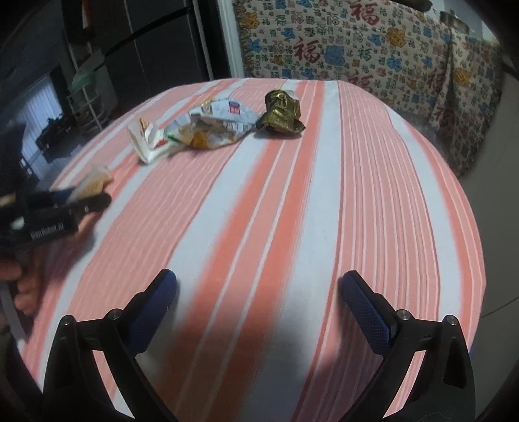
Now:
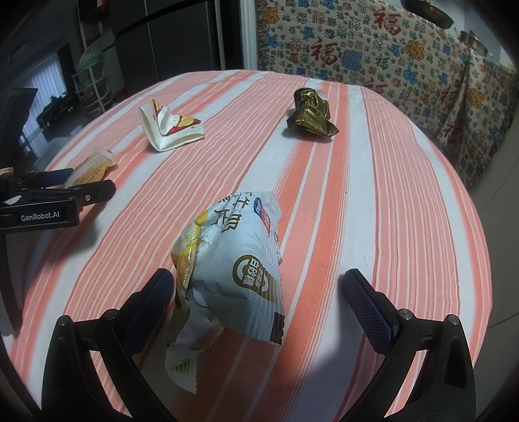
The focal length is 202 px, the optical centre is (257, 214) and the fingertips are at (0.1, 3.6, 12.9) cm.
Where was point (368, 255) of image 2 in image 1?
[330, 236]
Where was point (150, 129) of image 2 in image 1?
[138, 145]
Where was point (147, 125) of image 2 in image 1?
[135, 142]
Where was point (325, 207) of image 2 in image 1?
[289, 196]
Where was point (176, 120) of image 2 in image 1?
[162, 134]
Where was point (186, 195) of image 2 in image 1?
[168, 199]
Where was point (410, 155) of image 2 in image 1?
[382, 139]
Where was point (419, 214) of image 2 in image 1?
[388, 193]
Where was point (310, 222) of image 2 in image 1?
[272, 211]
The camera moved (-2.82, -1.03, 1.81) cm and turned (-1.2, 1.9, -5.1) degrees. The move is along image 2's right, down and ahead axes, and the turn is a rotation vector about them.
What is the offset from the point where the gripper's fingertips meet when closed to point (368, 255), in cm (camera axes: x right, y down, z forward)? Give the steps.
Same point in image 1: (330, 236)
Lens distortion: too large to triangulate
Depth by eye ≈ 11.5 cm
Right of the camera ≈ 7.3 cm
Down from the camera ≈ 2.7 cm
Offset = (right, down, depth) − fingertips = (7.3, 2.7, 11.5) − (0.1, 3.6, 12.9) = (7.2, -0.9, -1.4) cm
If I closed now, would that point be between the fingertips? no
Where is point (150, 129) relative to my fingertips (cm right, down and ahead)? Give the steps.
Same point in image 1: (138, 145)
Lens distortion: too large to triangulate
Depth by eye ≈ 16.6 cm
Right of the camera ≈ -10.6 cm
Down from the camera ≈ -8.4 cm
Offset = (right, down, depth) − fingertips = (-10.6, -8.4, 16.6) − (0.1, 3.6, 12.9) = (-10.7, -12.0, 3.7) cm
If I closed now, would that point be between the fingertips? no
